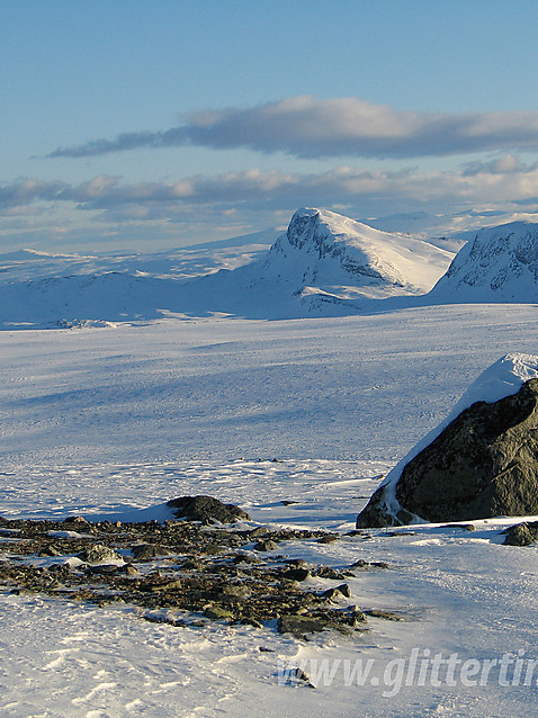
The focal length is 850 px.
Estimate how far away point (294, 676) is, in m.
4.703
